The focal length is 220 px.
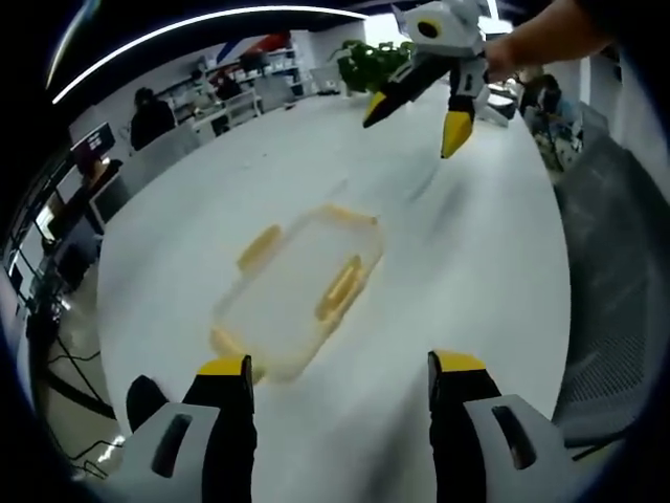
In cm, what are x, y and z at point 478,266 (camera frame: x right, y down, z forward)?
(13.6, 1.4, 18.9)

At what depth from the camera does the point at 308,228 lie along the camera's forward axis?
257mm

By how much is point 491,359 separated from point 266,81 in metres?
3.06

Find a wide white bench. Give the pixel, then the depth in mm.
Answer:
(482, 262), 191 mm

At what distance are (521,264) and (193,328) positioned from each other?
35.2 centimetres

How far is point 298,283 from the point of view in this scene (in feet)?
0.68

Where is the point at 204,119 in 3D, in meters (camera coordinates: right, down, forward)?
(-1.739, -1.689, 2.069)

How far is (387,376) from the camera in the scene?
14.0cm

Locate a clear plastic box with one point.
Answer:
[304,288]

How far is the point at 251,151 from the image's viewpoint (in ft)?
1.67

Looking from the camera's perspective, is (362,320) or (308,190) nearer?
(362,320)

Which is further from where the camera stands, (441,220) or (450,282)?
(441,220)

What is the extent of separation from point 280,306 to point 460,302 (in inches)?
6.27

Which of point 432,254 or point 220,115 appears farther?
point 220,115

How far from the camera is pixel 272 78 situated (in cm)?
206.2

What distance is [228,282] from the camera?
0.718 ft

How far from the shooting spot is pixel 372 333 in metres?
0.17

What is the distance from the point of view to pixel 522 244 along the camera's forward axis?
7.68 inches

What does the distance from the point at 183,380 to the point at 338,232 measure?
228mm
